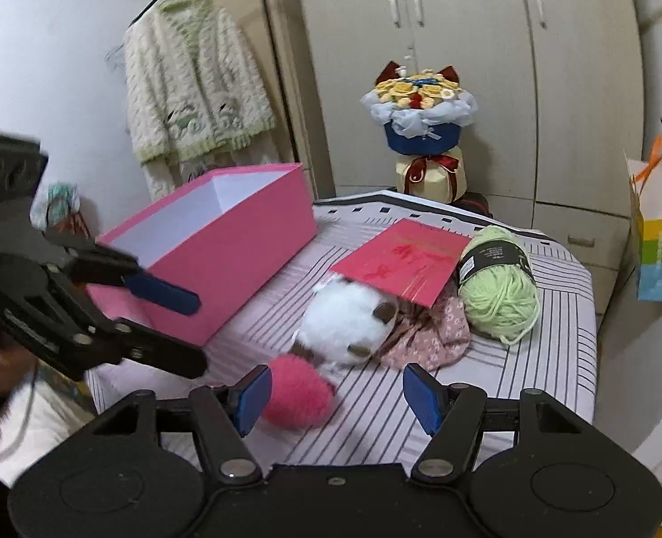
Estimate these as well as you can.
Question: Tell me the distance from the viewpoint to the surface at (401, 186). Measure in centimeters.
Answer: It's roughly 88.2 centimeters from the lens.

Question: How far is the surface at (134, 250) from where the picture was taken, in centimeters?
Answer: The surface at (134, 250) sits about 43.6 centimeters away.

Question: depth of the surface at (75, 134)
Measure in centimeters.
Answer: Around 114.4 centimeters.

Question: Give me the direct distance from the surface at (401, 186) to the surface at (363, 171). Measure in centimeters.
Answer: It's about 28.6 centimeters.

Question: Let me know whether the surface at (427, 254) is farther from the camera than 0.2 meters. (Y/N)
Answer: Y

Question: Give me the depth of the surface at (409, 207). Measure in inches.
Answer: Maybe 22.0 inches.

